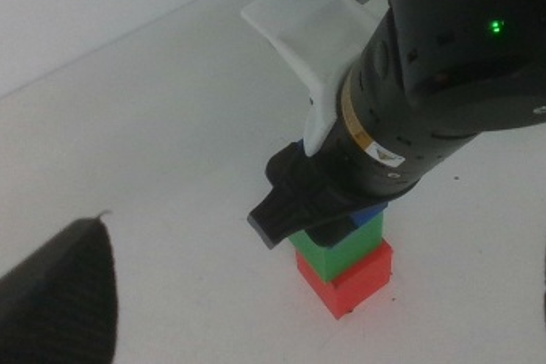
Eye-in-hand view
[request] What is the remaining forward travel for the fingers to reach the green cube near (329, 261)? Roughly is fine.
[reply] 0.28 meters
